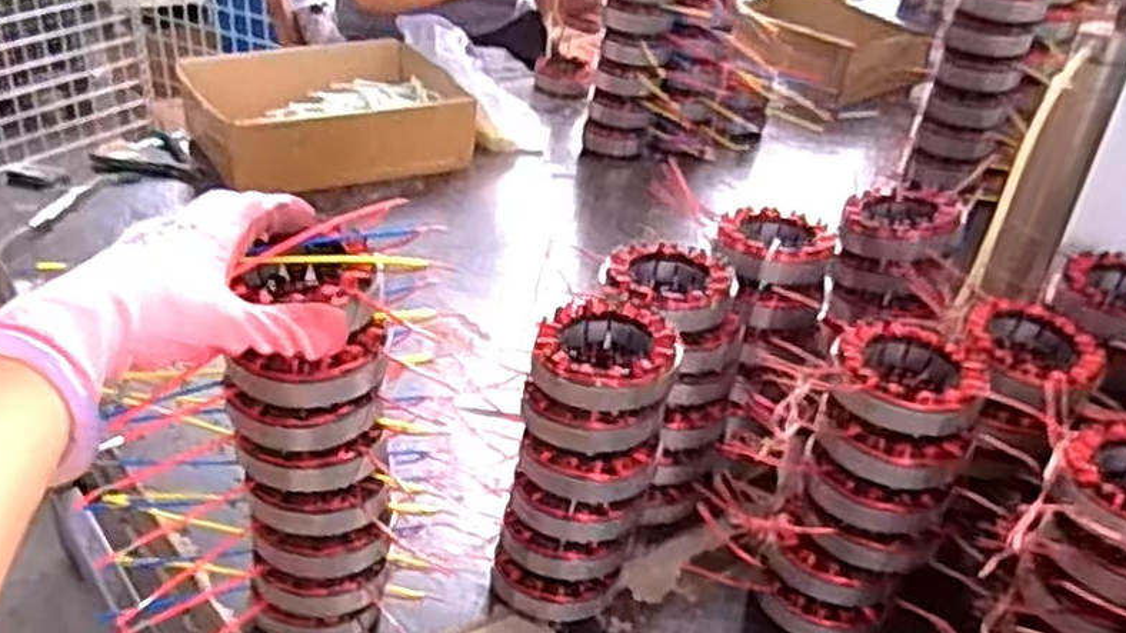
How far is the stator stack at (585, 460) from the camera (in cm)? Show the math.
Edge pixels: (618, 295), (548, 625)
Real size: about 21.9 cm
Apparent size = sqrt((618 - 548)^2 + (625 - 295)^2) = 337 px
Focal length: about 1020 px
Distance = focal length * real size / apparent size = 1020 * 21.9 / 337 = 66.3 cm
